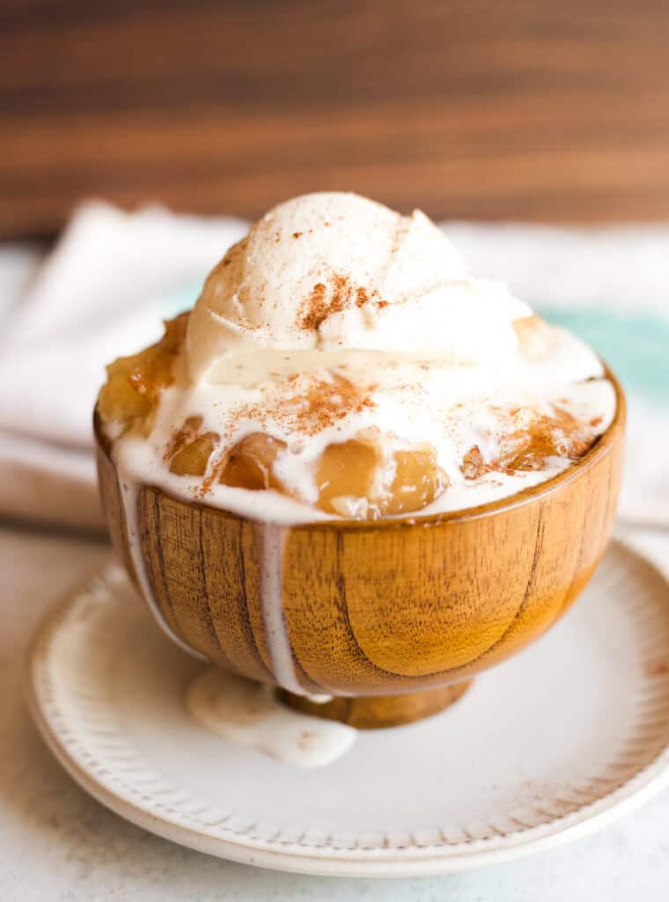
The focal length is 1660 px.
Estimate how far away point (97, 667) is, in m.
0.412
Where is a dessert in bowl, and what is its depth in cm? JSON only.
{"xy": [359, 463], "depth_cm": 33.6}
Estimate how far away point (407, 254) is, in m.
0.371
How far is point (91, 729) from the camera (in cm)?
38.2
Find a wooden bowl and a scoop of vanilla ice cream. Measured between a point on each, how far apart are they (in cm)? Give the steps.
Wooden bowl: at (370, 587), depth ≈ 33.8 cm
Scoop of vanilla ice cream: at (344, 292), depth ≈ 36.5 cm
Difference across the image ≈ 6.3 cm
Depth difference = 36.5 − 33.8 = 2.7 cm
Distance = √(difference across the image² + depth difference²) = √(6.3² + 2.7²) = 6.9 cm
